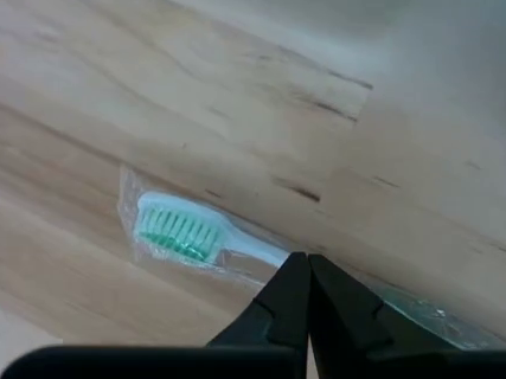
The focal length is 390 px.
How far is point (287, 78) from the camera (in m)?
0.116
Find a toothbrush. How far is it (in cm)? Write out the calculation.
Position in the image: (180, 225)
Edge pixels: (202, 262), (218, 212)
Apparent size = sqrt((218 - 202)^2 + (262 - 212)^2) = 52 px
Physical size: about 1.8 cm
Distance from the camera = focal length * physical size / apparent size = 390 * 1.8 / 52 = 13.5 cm
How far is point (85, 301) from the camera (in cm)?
14.4
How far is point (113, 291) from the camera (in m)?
0.141
